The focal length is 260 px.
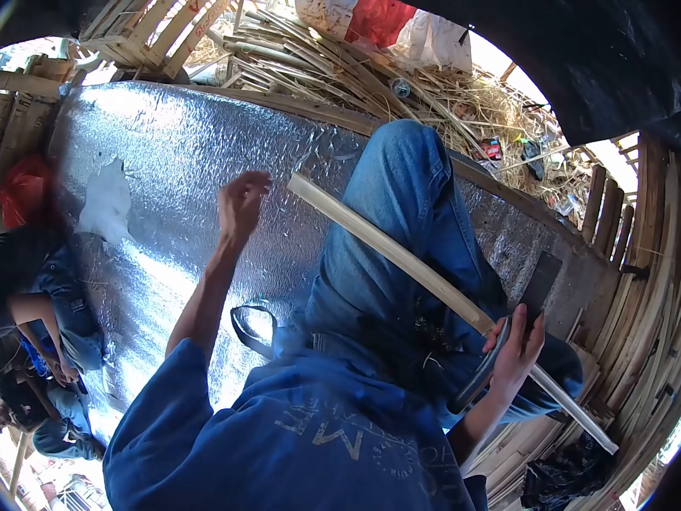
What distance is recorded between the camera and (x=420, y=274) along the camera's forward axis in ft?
1.129

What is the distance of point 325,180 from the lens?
1.517 feet

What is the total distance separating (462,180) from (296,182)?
1.073 ft

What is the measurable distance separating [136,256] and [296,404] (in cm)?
56.5

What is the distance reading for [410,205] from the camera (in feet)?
1.136

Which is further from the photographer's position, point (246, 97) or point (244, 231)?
point (246, 97)

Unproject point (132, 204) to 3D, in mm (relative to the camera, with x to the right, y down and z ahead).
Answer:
(-500, -122, 476)

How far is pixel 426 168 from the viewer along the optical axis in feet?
1.091

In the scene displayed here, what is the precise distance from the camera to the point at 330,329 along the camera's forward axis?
1.281 ft

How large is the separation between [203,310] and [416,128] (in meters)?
0.397

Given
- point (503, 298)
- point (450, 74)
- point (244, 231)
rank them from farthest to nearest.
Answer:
point (450, 74), point (503, 298), point (244, 231)

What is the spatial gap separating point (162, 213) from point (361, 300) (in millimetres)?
460

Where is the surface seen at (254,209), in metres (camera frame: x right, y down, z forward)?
(-0.128, -0.068, 0.375)

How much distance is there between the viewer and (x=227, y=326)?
0.541 m

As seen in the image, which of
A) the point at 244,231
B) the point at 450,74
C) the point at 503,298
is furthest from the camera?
the point at 450,74

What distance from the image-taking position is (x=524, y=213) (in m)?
0.462

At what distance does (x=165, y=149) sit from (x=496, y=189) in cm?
71.9

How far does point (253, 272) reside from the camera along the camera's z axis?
0.489m

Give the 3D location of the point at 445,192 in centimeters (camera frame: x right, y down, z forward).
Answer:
(15.6, -9.2, 35.9)

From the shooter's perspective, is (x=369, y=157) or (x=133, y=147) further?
(x=133, y=147)

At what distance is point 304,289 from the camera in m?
0.494

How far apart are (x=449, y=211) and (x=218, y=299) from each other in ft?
1.209
